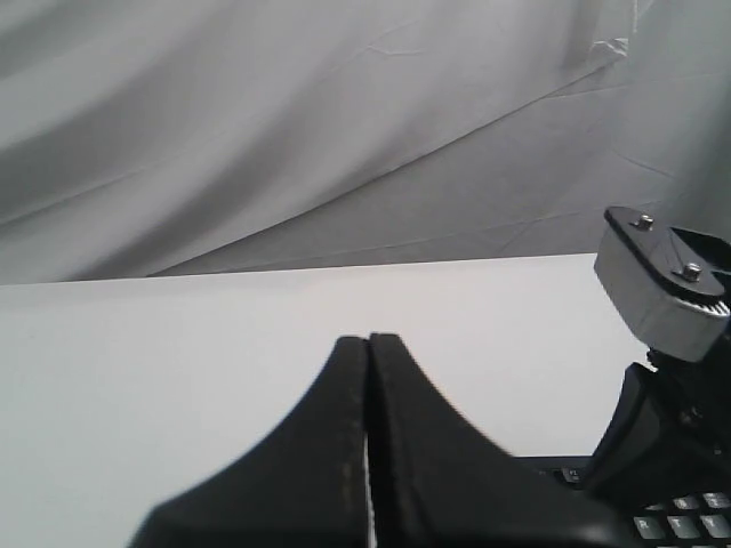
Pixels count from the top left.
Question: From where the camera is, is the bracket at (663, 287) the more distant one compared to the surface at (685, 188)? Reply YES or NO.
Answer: NO

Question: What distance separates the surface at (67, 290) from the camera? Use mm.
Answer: 471 millimeters

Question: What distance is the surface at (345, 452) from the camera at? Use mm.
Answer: 71 millimeters

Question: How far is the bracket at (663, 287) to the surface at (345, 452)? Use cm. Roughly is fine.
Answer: 9 centimeters

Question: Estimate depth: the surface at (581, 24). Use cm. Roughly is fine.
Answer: 63 centimeters

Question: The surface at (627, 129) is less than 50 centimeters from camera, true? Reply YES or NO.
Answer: NO

